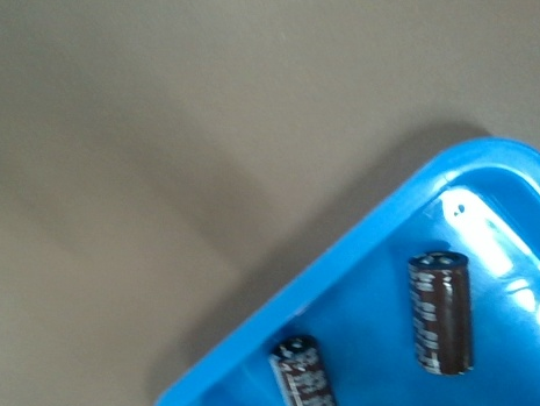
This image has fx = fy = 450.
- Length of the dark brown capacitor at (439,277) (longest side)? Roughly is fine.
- 6 centimetres.
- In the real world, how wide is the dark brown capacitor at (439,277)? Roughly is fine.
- 3 centimetres.
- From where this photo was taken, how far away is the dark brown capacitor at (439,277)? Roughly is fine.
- 22 centimetres.
